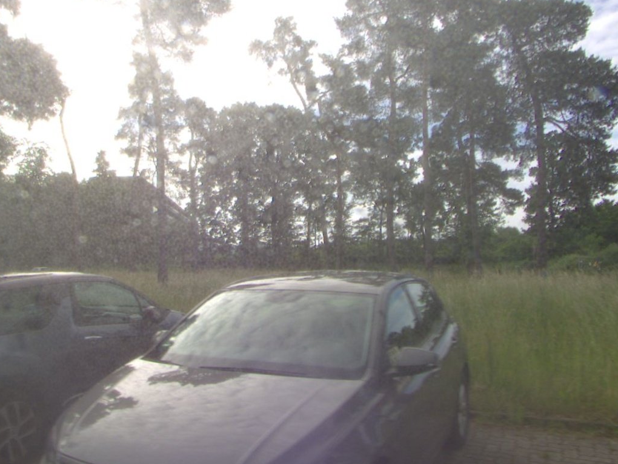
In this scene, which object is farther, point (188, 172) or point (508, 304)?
point (188, 172)

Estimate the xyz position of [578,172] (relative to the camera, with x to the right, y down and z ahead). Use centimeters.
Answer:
(1726, -363, 4229)

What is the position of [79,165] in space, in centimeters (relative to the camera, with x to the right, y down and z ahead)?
(-1748, -495, 4362)

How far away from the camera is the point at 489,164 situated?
171ft

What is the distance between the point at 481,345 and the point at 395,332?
4851 mm

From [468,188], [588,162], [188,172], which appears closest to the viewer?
[588,162]

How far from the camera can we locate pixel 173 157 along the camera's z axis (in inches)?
2346

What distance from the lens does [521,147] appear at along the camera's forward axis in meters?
47.4

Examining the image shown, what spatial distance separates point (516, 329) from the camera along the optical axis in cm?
956

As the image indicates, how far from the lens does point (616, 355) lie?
746 centimetres

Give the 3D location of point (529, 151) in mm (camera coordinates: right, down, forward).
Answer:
(13934, -4868, 41452)

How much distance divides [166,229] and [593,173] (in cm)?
2914

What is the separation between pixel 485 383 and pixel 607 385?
1.09m

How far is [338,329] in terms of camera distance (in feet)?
17.5

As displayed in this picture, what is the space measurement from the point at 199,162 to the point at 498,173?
83.8 ft

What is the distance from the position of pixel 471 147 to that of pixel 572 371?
39.6 meters

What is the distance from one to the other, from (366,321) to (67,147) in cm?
4436

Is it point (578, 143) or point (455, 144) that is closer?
point (578, 143)

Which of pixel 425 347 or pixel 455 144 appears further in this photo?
pixel 455 144

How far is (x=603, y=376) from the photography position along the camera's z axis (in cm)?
656

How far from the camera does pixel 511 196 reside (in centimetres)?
5100

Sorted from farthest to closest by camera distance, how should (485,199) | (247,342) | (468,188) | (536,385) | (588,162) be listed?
(485,199) → (468,188) → (588,162) → (536,385) → (247,342)

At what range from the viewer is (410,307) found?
4.16 metres
